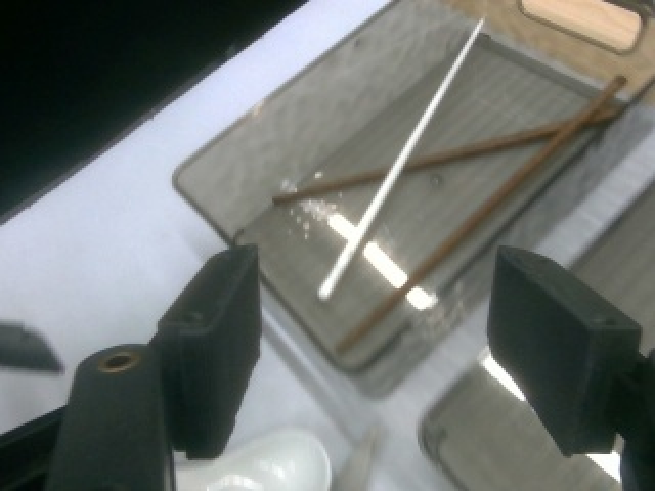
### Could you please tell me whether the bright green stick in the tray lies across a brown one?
The stick lying across a brown one is white, not bright green.

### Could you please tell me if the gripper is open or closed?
The gripper is open, with a wide gap between its two fingers.

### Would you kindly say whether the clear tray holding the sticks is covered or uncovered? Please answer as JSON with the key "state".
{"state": "uncovered"}

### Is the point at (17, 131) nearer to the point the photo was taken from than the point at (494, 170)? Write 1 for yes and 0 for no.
0

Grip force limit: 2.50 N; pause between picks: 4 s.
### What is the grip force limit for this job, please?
2.50 N

